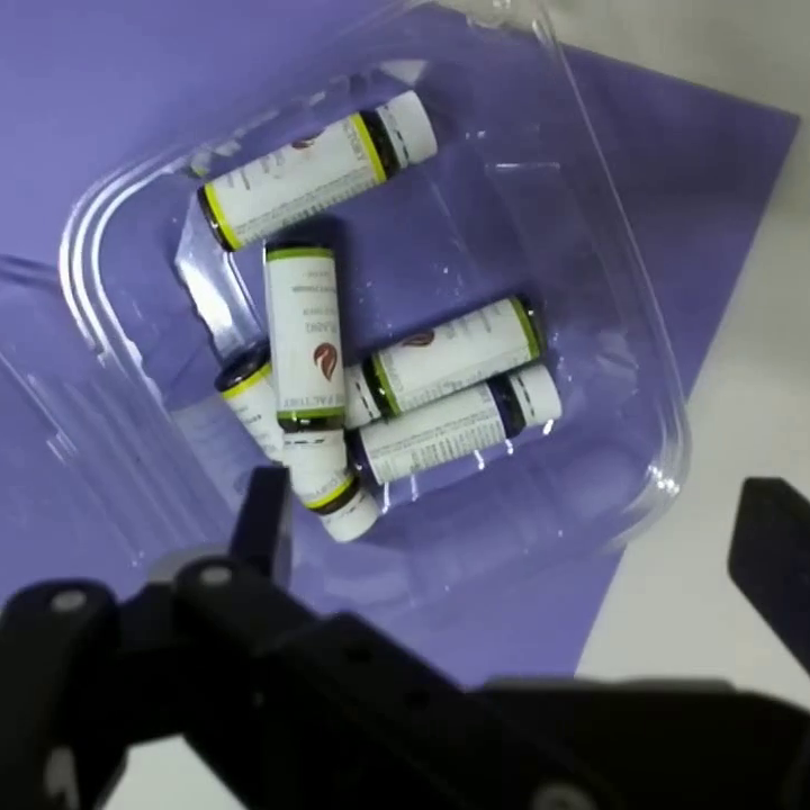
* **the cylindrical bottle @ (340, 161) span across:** 2.2 cm.
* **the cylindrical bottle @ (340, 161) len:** 7.8 cm.
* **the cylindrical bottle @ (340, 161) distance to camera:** 26.2 cm.
